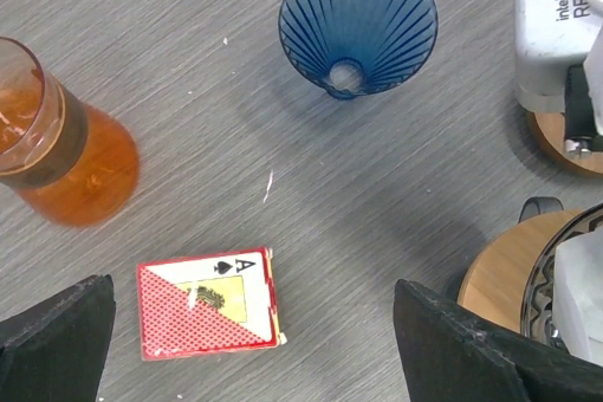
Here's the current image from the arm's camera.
Forward gap along the approach axis between gripper tips and the blue ribbed cone @ [356, 15]?
=> 9.9 inches
left/right distance from the fingertips to the blue ribbed cone @ [356, 15]
=> 2.7 inches to the right
